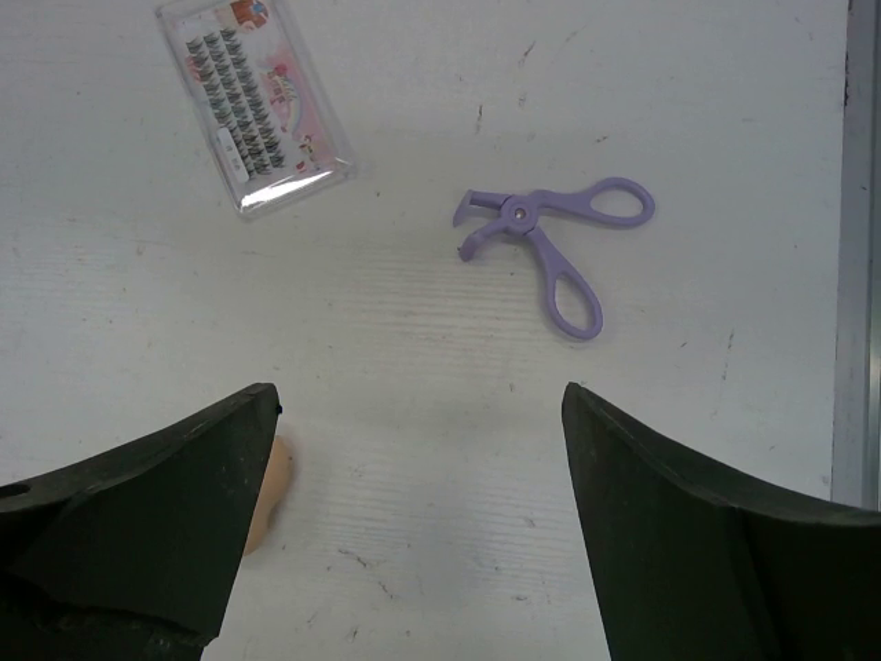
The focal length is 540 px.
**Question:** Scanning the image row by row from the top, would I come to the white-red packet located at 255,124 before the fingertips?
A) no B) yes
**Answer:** B)

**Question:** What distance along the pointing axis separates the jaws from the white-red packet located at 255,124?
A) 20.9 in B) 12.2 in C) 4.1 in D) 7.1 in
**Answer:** D)

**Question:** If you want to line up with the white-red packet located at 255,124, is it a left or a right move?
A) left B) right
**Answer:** A)

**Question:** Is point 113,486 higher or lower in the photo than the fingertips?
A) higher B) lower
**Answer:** B)

